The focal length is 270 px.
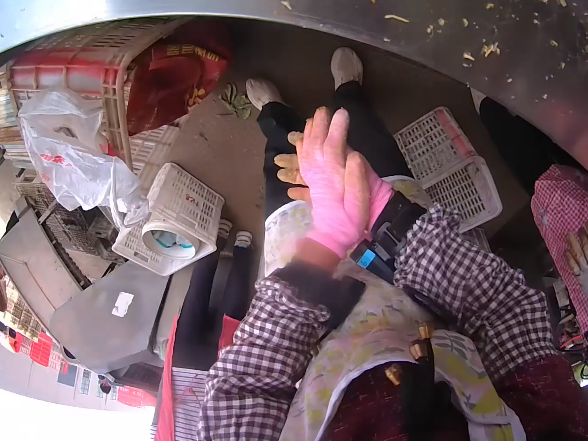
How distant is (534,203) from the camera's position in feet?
1.46

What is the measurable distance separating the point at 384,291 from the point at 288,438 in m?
0.22

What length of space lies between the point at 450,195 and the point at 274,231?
2.709 feet

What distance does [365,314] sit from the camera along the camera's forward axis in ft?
1.01

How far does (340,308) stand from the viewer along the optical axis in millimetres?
325

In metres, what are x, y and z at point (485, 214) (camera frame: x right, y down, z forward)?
(0.720, -0.022, 0.851)

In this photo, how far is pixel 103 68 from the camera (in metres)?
0.28

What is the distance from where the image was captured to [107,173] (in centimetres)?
41.0

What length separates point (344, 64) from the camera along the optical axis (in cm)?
72.8

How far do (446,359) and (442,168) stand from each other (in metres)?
0.69

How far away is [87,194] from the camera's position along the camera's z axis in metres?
0.41

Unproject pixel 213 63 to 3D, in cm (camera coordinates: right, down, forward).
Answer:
(-21.0, -40.3, 60.3)

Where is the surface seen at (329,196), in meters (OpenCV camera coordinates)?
(0.041, -0.027, 0.309)

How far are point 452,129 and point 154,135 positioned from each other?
899 millimetres

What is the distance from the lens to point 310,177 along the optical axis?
0.34m

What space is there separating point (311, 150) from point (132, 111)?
61.9cm

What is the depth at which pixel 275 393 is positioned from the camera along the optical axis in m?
0.25

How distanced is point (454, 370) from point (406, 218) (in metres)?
0.17
